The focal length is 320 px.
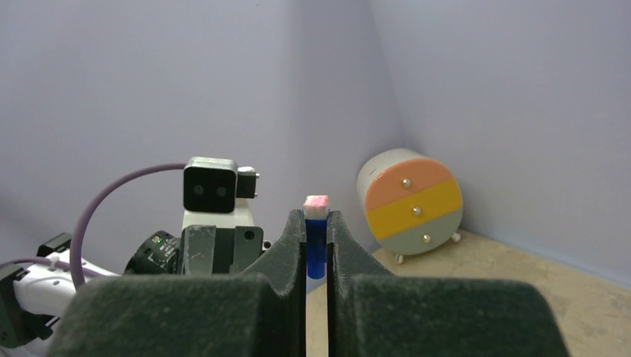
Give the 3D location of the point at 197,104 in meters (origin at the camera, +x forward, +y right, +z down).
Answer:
(0.716, -0.277, -0.175)

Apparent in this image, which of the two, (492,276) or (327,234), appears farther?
(492,276)

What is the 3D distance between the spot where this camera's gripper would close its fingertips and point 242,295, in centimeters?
11.7

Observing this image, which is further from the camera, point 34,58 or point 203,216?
point 34,58

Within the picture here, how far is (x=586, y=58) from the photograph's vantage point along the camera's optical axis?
0.484 metres

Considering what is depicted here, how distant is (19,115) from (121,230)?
0.281 m

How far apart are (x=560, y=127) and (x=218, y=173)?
592 millimetres

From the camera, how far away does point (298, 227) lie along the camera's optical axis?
0.118 m

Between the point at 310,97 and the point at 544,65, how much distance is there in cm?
49.3

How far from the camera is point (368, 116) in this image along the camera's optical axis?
893 mm

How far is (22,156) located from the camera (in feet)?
1.984

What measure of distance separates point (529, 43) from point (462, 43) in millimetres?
139

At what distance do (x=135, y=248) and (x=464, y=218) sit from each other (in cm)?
81.3

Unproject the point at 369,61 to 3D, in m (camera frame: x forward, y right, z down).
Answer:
(0.869, 0.130, -0.330)

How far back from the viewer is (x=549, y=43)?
20.50 inches

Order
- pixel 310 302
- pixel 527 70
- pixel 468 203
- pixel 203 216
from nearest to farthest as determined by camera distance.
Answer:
pixel 310 302
pixel 203 216
pixel 527 70
pixel 468 203

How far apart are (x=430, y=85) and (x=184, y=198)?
0.692 meters

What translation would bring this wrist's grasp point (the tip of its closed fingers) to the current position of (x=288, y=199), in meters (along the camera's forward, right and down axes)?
(0.686, -0.084, 0.028)

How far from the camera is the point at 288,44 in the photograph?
0.776 m

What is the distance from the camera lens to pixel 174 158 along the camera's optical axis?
0.713 metres

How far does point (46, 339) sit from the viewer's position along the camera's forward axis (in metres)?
0.398

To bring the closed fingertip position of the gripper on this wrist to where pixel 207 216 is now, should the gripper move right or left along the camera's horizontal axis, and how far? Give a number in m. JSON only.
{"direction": "left", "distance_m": 0.092}

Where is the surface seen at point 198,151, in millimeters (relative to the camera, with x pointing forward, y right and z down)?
(730, -280, -72)

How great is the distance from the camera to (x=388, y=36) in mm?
840

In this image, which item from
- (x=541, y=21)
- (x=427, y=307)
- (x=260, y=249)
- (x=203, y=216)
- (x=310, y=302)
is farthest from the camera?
(x=541, y=21)

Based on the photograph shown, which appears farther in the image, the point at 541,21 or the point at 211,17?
the point at 211,17

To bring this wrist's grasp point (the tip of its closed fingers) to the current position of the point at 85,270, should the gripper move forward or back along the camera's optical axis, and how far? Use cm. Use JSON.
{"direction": "forward", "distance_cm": 21.6}
